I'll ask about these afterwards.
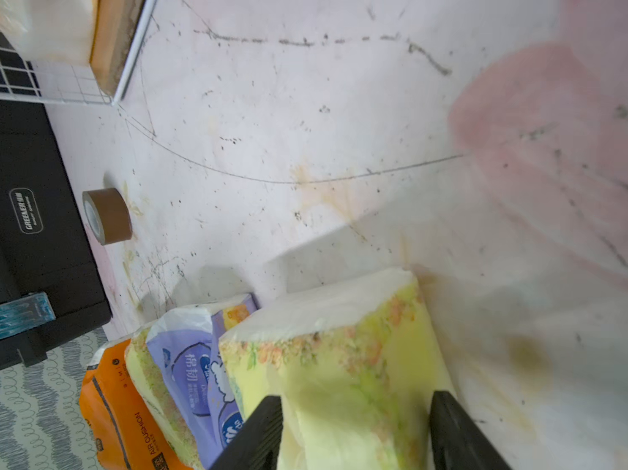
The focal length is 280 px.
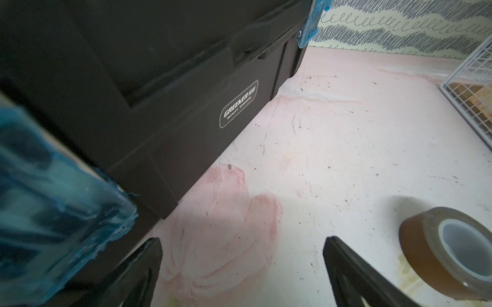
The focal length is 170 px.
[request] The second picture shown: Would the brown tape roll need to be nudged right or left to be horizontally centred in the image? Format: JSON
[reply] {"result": "left"}
